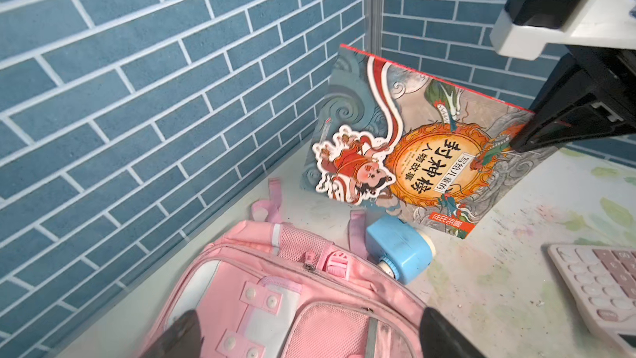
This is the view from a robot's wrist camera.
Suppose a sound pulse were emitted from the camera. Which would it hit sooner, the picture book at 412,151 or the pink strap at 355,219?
the picture book
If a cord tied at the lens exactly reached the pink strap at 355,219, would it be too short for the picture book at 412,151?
no
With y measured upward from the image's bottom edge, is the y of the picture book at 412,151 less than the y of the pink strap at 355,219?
no
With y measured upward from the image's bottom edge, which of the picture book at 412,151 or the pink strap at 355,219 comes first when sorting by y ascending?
the pink strap
